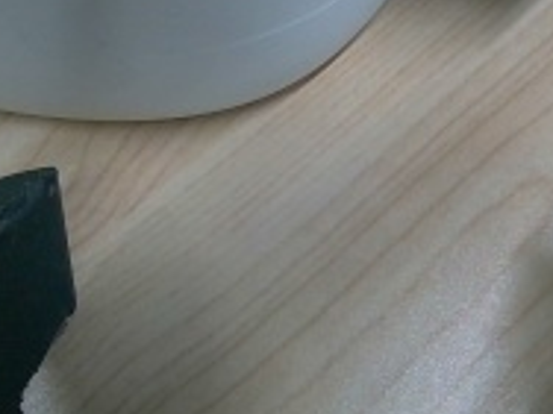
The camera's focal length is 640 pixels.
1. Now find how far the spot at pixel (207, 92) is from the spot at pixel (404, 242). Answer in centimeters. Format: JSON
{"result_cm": 4.1}
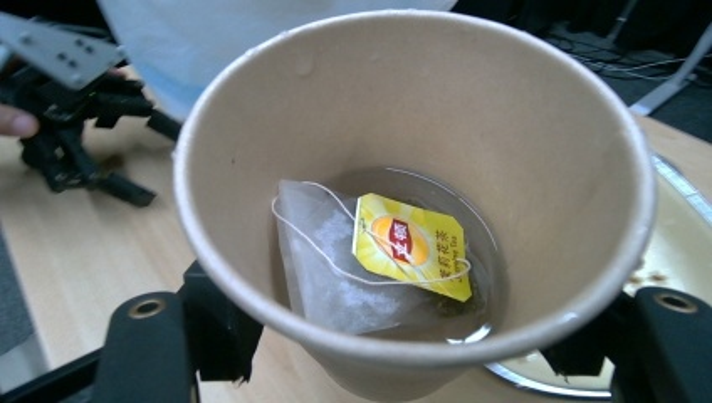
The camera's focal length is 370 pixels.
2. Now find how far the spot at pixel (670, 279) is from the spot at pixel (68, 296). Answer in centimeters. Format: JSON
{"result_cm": 46.2}
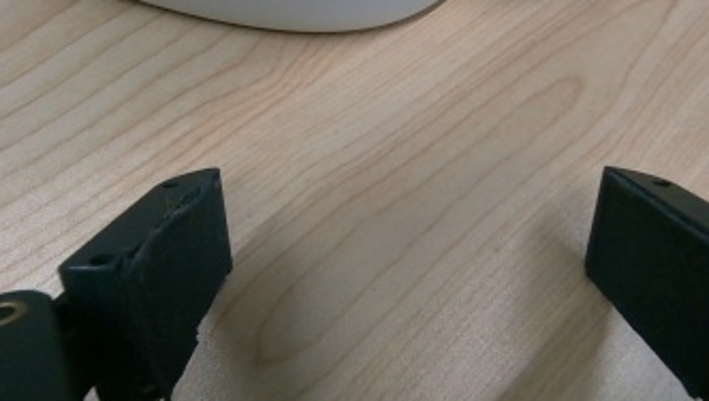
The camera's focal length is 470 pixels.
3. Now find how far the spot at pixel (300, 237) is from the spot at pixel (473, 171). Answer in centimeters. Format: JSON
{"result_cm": 4.4}
